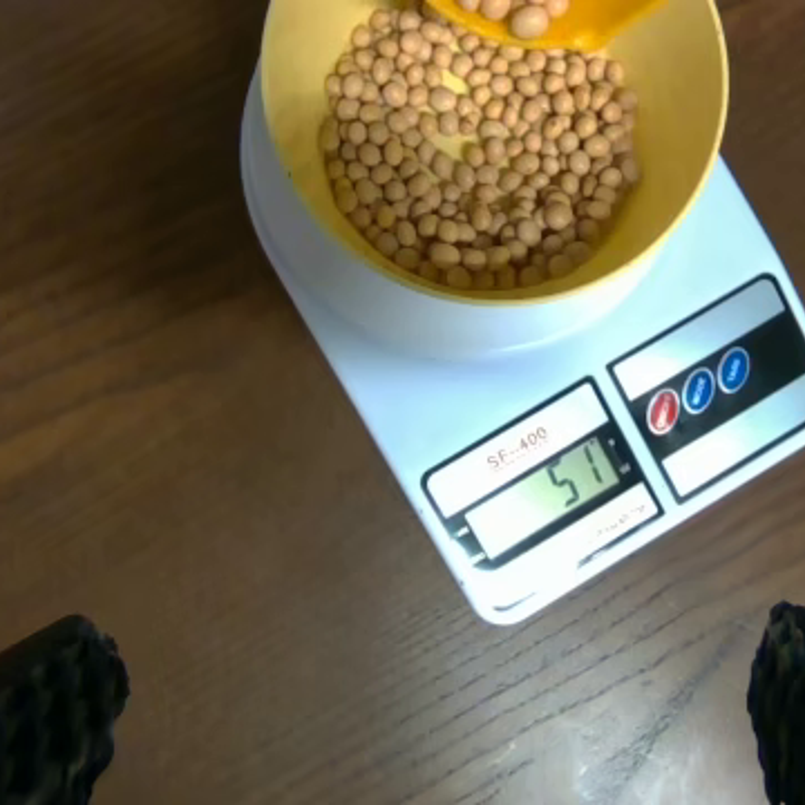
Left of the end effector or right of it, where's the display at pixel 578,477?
Right

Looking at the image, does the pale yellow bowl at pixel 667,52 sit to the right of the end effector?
Yes

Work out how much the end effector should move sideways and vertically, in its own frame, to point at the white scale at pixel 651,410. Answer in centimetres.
Right 7.2 centimetres / down 3.9 centimetres

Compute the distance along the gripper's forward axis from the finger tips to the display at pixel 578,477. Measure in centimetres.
Approximately 14.0 centimetres

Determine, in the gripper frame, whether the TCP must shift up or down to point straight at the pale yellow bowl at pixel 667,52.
Up

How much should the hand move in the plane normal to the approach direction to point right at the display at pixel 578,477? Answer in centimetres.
Right 4.6 centimetres / down 5.9 centimetres

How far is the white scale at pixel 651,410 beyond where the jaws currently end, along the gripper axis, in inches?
Approximately 5.9 inches

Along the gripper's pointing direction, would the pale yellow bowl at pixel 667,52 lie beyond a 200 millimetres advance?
No

